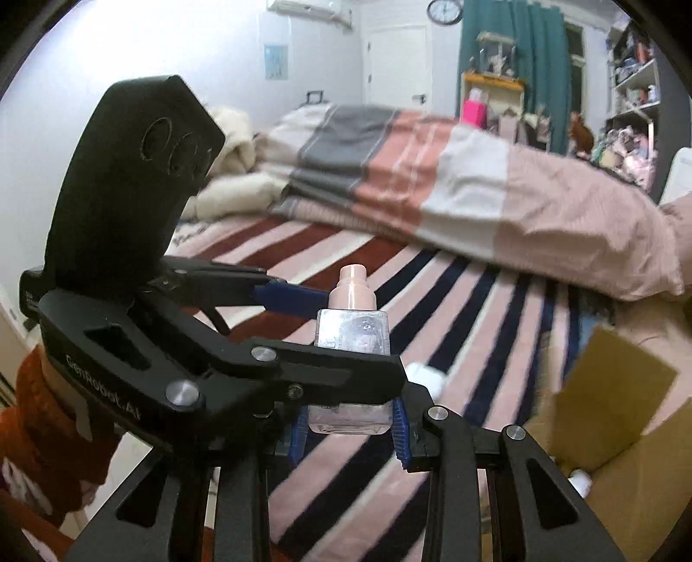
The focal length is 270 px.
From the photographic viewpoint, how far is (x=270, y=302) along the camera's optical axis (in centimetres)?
14.9

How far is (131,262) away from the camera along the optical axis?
3.38 inches

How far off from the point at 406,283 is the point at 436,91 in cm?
297.8

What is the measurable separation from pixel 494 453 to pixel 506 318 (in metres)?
0.392

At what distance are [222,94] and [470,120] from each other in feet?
7.410

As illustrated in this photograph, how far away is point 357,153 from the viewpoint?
58.2 centimetres

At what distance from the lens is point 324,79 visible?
2217mm

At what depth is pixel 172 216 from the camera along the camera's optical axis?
0.354 feet

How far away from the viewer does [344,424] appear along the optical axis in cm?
10.1

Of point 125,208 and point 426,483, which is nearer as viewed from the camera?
point 125,208

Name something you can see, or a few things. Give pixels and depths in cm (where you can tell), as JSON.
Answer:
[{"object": "clear bottle", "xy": [351, 333]}, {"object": "white earbud case", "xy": [426, 376], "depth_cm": 29.2}]

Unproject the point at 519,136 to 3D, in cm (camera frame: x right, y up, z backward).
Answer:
(122.5, 111.4, -132.0)

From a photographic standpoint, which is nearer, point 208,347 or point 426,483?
point 208,347

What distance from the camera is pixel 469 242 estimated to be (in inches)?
18.79

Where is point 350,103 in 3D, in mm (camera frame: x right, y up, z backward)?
(72, 2339, -2635)

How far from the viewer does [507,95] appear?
1.670m

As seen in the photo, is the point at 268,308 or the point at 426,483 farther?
the point at 426,483

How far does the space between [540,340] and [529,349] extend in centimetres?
3.6
